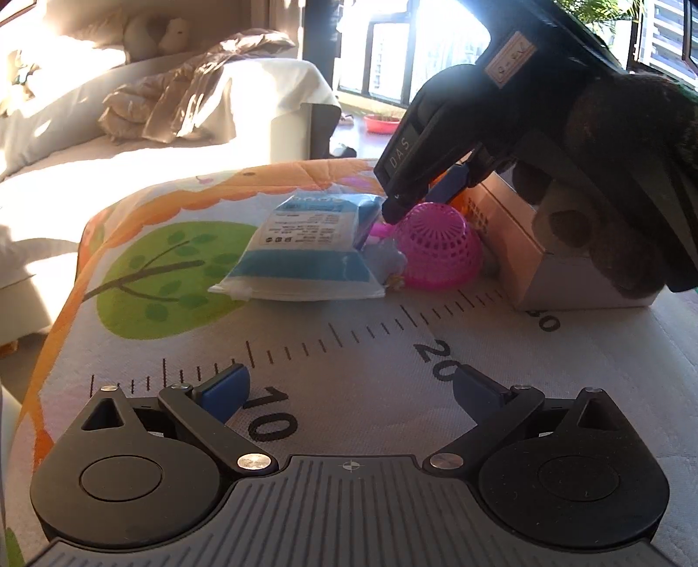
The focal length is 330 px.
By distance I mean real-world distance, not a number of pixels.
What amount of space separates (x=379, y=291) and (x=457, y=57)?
119.34 inches

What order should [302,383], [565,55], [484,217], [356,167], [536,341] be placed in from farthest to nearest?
1. [356,167]
2. [484,217]
3. [536,341]
4. [302,383]
5. [565,55]

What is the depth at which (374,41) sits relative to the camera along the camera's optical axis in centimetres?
278.3

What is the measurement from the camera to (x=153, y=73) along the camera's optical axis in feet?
2.942

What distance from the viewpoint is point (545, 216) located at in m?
0.125

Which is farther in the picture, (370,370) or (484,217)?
(484,217)

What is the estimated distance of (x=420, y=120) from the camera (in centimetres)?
13.3

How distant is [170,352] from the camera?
165 millimetres

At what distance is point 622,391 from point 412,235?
19.2 cm

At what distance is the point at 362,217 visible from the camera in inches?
8.13

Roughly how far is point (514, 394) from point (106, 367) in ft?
0.670

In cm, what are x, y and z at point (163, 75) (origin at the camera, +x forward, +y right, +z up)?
(78.1, -61.9, 71.1)

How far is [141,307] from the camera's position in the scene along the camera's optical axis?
0.619 ft

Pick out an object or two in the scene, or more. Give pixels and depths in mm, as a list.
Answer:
- desk (358, 349): 184 mm
- blue packet (306, 257): 183 mm

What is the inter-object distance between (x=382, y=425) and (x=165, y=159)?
79.5cm

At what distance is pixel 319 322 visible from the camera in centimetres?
19.7

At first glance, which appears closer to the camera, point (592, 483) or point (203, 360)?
point (592, 483)

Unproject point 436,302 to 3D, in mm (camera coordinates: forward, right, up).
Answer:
(219, 59, -9)
